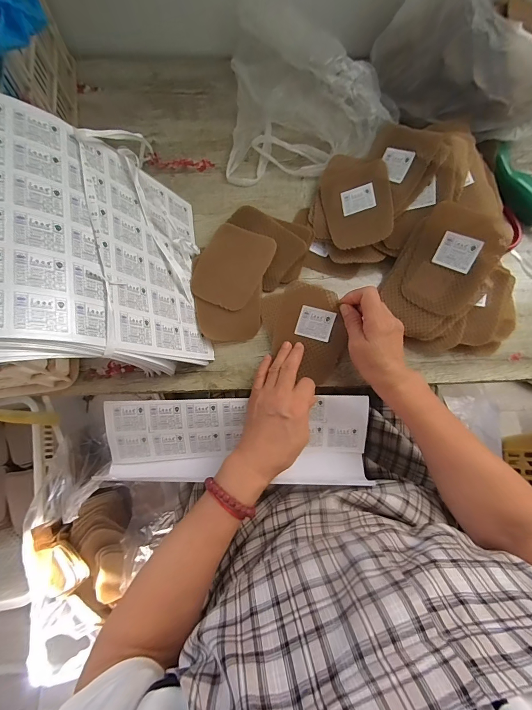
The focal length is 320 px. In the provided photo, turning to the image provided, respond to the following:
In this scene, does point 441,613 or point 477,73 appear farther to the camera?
point 477,73

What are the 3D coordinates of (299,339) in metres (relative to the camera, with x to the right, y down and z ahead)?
(0.044, -0.021, 0.429)

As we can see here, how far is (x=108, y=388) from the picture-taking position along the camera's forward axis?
1.455ft

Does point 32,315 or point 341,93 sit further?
point 341,93

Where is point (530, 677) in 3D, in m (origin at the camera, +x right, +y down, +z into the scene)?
(0.139, 0.170, 0.171)

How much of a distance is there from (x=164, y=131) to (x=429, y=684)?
2.369 ft

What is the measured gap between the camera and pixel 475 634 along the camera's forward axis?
0.621 feet

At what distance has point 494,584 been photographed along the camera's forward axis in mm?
227

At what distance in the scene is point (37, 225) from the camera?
30.1 centimetres

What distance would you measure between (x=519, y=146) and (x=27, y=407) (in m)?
1.124

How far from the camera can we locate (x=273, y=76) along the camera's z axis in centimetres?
52.3

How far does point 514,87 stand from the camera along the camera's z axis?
0.431m

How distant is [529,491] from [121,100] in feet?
2.703

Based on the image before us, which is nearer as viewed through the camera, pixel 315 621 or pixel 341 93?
pixel 315 621

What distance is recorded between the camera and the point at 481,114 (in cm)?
45.8

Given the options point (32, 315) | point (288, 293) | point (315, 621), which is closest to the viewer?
point (315, 621)

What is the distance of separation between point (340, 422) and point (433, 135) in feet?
1.301

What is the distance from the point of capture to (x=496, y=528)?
334mm

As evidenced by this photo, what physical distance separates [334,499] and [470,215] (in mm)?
375

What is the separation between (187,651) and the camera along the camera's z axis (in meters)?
0.233

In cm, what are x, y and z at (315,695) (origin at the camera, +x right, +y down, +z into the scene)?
(2.6, 18.0, 17.1)

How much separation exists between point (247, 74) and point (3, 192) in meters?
0.436

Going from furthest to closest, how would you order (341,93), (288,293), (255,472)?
(341,93) > (288,293) > (255,472)
